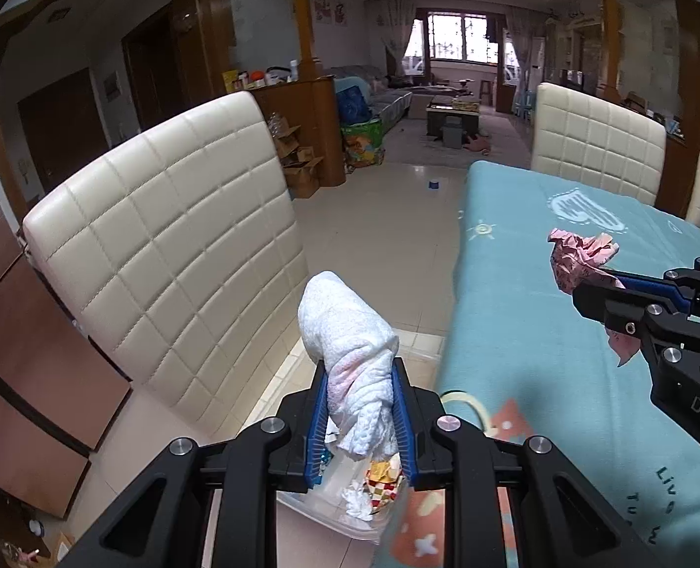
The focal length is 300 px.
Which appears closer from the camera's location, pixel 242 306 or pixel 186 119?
pixel 186 119

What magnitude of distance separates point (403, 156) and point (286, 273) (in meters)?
2.501

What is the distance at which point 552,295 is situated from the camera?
0.895 feet

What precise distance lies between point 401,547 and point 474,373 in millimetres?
147

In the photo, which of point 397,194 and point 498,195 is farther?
point 397,194

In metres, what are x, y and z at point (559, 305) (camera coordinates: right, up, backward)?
(0.218, -0.021, -0.262)

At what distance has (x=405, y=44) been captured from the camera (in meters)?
4.232

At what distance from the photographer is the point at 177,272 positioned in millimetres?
347

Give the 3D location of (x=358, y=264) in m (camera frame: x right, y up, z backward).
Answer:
(0.043, 0.101, -1.548)

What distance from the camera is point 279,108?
1932 millimetres

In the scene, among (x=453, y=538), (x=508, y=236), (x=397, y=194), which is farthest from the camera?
(x=397, y=194)

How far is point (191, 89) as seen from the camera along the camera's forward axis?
6.177 feet

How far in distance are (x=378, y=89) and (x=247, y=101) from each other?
183.10 inches

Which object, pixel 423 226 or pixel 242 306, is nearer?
pixel 242 306

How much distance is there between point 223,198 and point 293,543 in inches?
35.70

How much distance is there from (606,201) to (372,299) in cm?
104.9

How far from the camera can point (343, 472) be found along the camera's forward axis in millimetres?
406

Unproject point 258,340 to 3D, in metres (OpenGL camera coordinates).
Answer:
(-0.165, -0.102, -0.524)

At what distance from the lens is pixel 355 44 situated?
3812 millimetres

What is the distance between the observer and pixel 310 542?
2.083ft

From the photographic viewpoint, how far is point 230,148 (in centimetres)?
38.5

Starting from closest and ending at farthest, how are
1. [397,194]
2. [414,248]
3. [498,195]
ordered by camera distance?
[498,195]
[414,248]
[397,194]

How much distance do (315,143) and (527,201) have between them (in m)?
1.943
